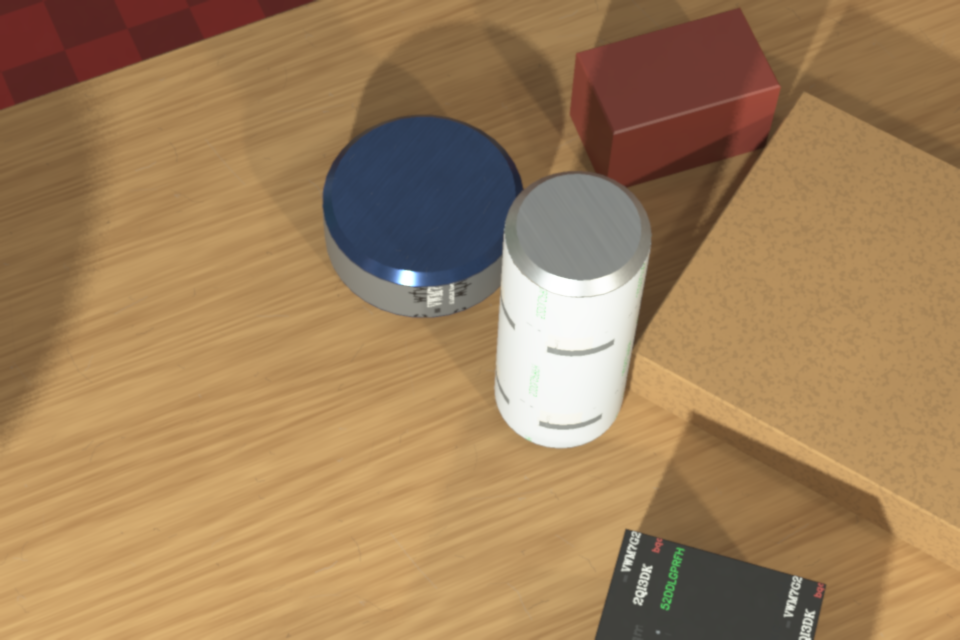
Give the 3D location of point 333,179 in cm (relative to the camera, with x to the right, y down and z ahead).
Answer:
(-6.1, -5.9, 87.5)

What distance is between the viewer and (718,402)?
834 millimetres

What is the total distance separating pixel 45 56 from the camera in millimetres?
1864

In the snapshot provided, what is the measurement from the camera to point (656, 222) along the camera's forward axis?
0.909 meters

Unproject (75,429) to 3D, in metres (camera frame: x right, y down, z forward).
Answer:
(-0.166, 0.045, 0.855)

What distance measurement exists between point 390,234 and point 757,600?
218 mm

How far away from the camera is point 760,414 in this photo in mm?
829

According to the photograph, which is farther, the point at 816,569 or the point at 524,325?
the point at 816,569

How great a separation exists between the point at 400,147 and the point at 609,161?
0.090m

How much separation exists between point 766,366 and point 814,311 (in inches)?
1.31

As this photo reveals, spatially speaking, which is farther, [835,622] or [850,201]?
[850,201]

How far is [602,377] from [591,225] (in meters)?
0.077

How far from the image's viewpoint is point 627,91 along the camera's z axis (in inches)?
34.79

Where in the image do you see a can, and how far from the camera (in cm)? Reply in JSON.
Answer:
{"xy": [419, 214], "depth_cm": 86.7}

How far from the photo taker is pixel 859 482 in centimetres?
82.1

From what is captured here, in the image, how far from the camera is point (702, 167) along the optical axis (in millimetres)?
924

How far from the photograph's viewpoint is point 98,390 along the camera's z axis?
0.864m
